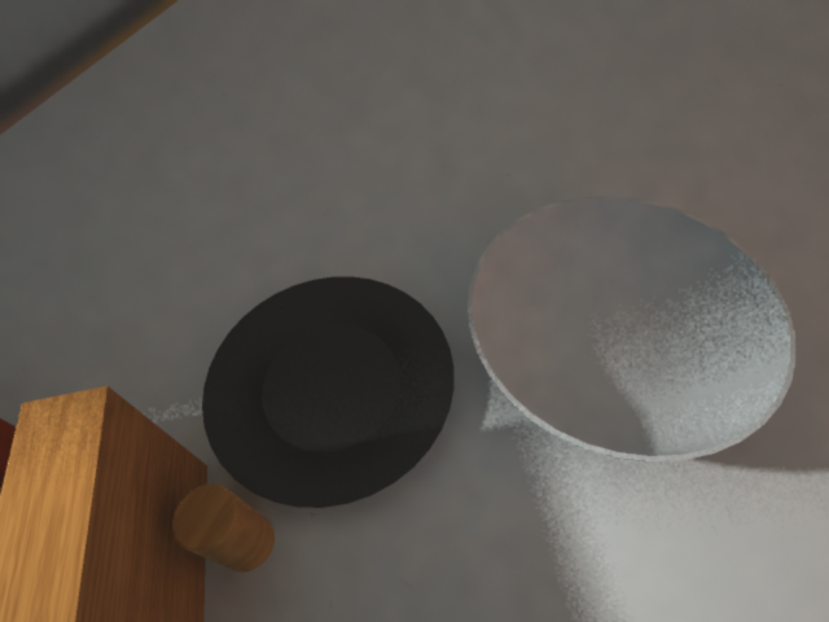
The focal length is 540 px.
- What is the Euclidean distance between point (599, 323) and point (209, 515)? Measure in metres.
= 0.28
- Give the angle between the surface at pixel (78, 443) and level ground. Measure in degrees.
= 0
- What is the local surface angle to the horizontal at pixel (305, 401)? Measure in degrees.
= 0
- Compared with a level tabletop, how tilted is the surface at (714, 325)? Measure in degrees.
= 37
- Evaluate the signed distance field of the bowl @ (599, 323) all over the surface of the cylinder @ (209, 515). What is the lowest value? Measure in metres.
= 0.15
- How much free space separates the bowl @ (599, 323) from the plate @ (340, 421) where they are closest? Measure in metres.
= 0.03
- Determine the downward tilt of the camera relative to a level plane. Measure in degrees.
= 56
